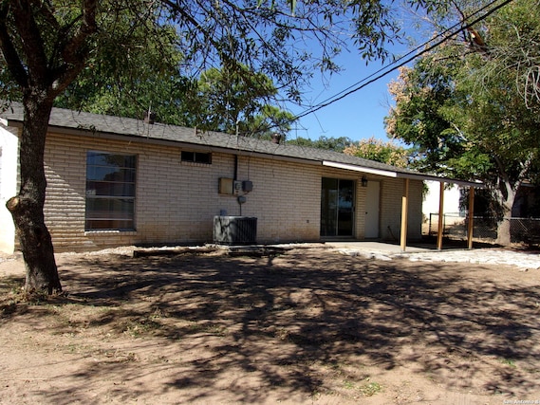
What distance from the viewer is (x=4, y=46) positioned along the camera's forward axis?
5985 mm

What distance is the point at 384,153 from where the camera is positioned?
28.3 meters

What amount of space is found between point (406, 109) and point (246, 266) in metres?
14.2

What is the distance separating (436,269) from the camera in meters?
10.2

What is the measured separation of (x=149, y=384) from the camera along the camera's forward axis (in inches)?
142

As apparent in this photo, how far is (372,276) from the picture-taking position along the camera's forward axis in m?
9.03

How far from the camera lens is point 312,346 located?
15.6 feet

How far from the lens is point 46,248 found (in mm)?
5959

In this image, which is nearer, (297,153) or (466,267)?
(466,267)

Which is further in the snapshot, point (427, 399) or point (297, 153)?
point (297, 153)

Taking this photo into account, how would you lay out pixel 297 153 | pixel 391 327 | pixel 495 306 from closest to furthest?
pixel 391 327, pixel 495 306, pixel 297 153

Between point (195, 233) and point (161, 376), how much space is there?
8.49m

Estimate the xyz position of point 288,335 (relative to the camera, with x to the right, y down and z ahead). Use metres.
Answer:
(0.21, 1.57, 5.08)

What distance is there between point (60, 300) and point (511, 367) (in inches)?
217

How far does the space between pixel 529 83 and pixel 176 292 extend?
8791 mm

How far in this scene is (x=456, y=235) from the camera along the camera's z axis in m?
23.1

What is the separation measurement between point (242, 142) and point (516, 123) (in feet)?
25.6

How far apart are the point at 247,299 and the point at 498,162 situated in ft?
51.3

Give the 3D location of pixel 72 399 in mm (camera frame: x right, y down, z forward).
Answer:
(-1478, 1479, 3275)

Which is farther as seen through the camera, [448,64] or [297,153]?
[297,153]

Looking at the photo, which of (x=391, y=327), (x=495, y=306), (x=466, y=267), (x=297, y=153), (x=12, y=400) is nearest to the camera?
(x=12, y=400)

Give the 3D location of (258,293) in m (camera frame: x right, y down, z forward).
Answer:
(-0.18, 1.48, 7.03)

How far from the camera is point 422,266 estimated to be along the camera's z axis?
418 inches
